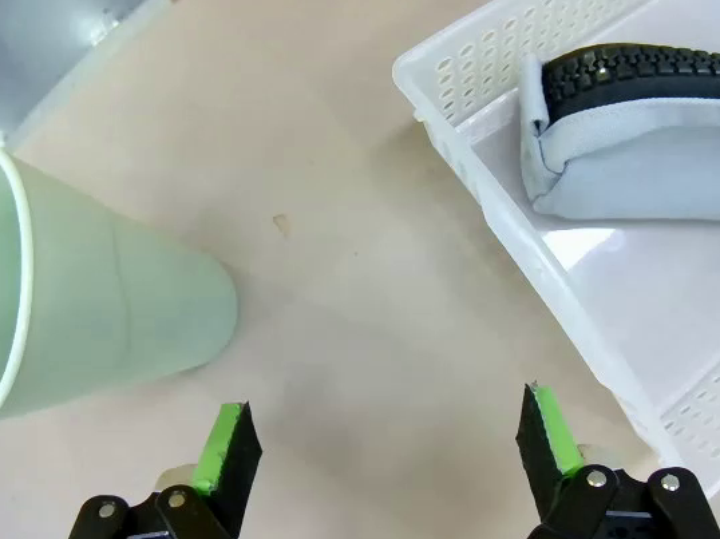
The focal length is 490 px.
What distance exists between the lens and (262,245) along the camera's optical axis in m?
0.265

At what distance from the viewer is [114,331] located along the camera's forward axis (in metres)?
0.140

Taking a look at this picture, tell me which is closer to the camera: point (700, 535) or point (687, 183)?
point (700, 535)

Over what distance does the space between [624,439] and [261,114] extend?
0.275 metres

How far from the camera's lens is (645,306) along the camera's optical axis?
0.227m

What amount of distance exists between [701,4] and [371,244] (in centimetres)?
28.0

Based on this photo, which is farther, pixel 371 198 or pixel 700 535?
pixel 371 198

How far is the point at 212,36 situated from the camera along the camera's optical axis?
28.9 centimetres

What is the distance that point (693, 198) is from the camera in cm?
20.0

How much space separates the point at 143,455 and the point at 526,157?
273 mm

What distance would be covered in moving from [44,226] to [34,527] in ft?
1.033

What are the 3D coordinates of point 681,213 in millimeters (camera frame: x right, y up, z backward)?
(167, 28, -212)

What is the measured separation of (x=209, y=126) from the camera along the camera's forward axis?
28.0cm

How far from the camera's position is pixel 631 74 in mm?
155

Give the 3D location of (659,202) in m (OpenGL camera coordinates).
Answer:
(0.148, 0.032, -0.207)

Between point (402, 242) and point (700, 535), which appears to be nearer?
point (700, 535)

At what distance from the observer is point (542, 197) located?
0.221 metres

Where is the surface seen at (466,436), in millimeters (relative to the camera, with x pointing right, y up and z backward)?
(55, -86, -236)

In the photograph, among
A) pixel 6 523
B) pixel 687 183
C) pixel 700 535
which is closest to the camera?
pixel 700 535

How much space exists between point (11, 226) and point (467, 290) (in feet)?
0.705

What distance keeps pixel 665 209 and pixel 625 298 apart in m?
0.051

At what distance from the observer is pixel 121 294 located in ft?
0.463

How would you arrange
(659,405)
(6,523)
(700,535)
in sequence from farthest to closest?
(6,523)
(659,405)
(700,535)
